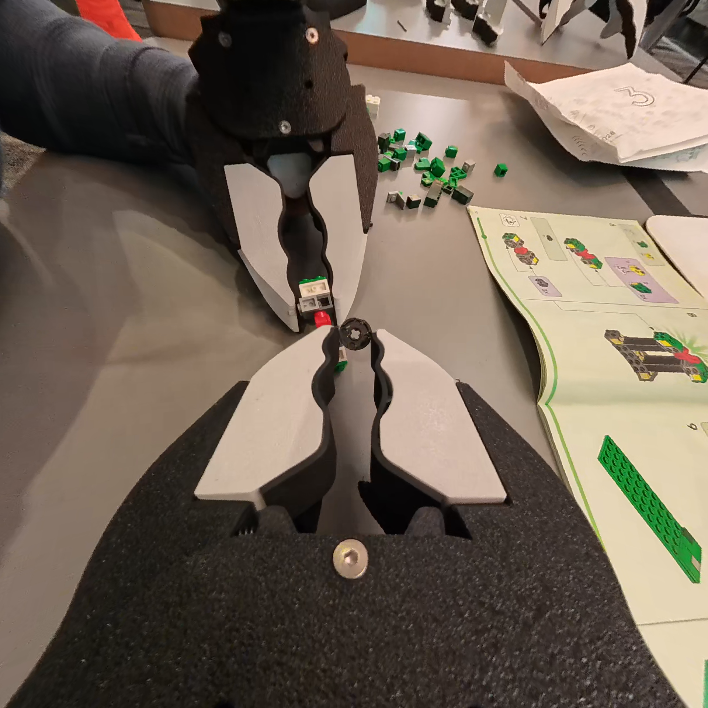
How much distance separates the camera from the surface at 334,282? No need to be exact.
17 cm

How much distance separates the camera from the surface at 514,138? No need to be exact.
35 cm

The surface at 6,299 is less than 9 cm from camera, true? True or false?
False

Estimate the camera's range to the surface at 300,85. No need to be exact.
15 cm

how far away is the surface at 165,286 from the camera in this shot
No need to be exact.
19 cm

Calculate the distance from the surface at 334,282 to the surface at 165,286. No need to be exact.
11 cm

